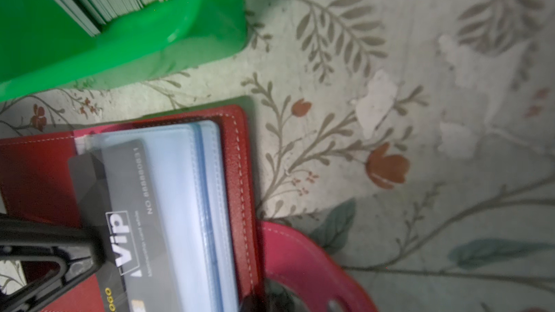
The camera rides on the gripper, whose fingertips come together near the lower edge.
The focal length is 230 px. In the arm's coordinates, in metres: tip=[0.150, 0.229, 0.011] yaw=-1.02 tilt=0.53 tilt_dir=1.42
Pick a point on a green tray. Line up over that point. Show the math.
Green tray: pixel (50, 55)
Where the gripper would land: (260, 307)
Offset right in the image ≈ -0.083 m
Offset up in the image ≈ 0.096 m
Image right, in the arm's axes = (cos(yaw), sin(yaw)) = (cos(-1.02), sin(-1.02)) = (0.523, -0.852)
Image up, in the arm's axes = (-sin(yaw), cos(yaw)) = (0.852, 0.523)
Move = offset right × image right + offset up × image up = -0.083 × (0.523, -0.852) + 0.096 × (0.852, 0.523) = (0.038, 0.121) m
Target = tip + move = (0.150, 0.229) + (0.038, 0.121) = (0.188, 0.350) m
Distance to move = √(0.038² + 0.121²) = 0.127 m
Lined up already (within 0.02 m)? 0.127 ≥ 0.02, so no
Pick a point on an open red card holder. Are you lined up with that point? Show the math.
Open red card holder: pixel (33, 173)
Where the gripper would land: (260, 307)
Offset right in the image ≈ -0.138 m
Offset up in the image ≈ 0.046 m
Image right, in the arm's axes = (cos(yaw), sin(yaw)) = (cos(-1.02), sin(-1.02)) = (0.523, -0.852)
Image up, in the arm's axes = (-sin(yaw), cos(yaw)) = (0.852, 0.523)
Move = offset right × image right + offset up × image up = -0.138 × (0.523, -0.852) + 0.046 × (0.852, 0.523) = (-0.033, 0.142) m
Target = tip + move = (0.150, 0.229) + (-0.033, 0.142) = (0.117, 0.371) m
Distance to move = √((-0.033)² + 0.142²) = 0.146 m
Lined up (within 0.02 m)? 0.146 ≥ 0.02, so no
